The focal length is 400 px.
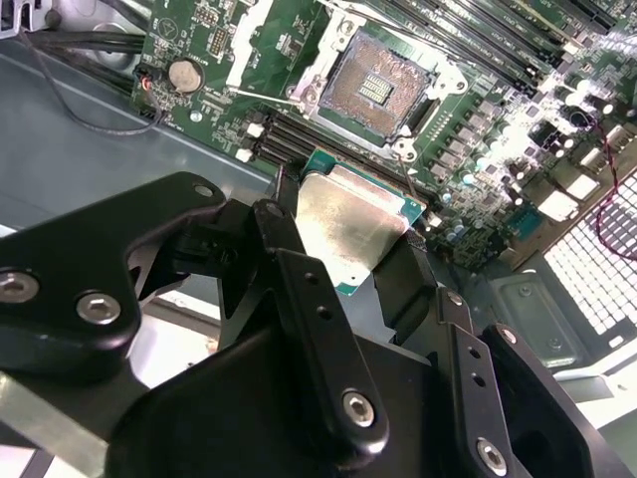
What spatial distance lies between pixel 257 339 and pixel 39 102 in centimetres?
23.9

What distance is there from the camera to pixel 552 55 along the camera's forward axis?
0.231 metres

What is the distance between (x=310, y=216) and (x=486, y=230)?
225 millimetres

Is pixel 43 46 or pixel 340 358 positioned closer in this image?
pixel 340 358

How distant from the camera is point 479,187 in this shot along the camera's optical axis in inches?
11.73

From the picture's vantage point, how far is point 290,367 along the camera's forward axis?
0.245ft

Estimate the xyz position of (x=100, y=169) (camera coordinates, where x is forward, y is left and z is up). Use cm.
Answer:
(21.5, 11.9, 3.6)

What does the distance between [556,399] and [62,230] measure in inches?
4.55

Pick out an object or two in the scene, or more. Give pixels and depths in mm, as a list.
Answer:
- cpu [348,214]: 143 mm

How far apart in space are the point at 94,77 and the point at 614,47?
0.341 metres

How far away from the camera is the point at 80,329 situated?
59 millimetres

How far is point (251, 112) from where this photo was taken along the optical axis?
0.268m

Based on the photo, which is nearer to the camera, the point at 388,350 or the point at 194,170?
the point at 388,350

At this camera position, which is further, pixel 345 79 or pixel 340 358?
pixel 345 79

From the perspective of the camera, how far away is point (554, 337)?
23.5 cm

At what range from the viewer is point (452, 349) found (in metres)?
0.094

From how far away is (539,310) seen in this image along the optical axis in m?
0.254

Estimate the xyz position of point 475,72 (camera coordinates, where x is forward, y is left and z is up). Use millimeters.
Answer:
(250, -101, 105)
